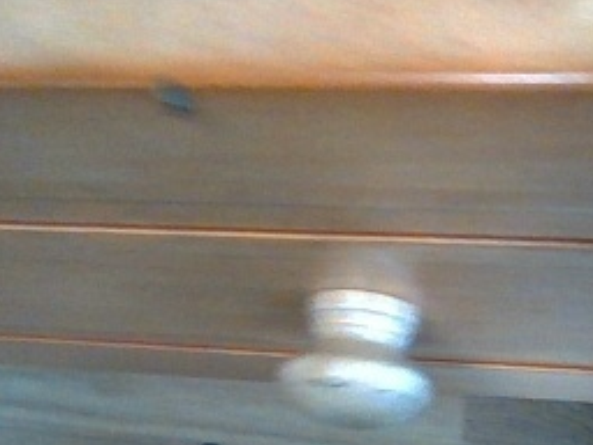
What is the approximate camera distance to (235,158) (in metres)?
0.11

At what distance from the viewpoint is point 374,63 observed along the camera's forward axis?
91 millimetres

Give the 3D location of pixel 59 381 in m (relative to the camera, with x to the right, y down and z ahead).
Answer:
(-0.136, 0.093, 0.567)

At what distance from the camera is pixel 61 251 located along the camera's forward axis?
0.16 meters

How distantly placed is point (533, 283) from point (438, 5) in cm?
5.7

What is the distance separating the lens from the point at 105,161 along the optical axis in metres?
0.12

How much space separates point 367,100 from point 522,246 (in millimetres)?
38

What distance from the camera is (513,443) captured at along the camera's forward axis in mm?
465

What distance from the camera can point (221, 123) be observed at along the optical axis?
10.5cm

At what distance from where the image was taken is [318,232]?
0.426 feet

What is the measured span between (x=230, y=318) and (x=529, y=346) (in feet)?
0.18

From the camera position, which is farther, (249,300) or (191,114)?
(249,300)

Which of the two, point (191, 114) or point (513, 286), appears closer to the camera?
point (191, 114)

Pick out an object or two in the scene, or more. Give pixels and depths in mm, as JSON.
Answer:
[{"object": "knob", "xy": [360, 355], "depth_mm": 147}]

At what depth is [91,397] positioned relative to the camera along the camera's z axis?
0.56 metres

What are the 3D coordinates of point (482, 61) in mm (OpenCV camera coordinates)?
(18, -15, 87)

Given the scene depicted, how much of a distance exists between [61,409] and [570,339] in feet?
1.47
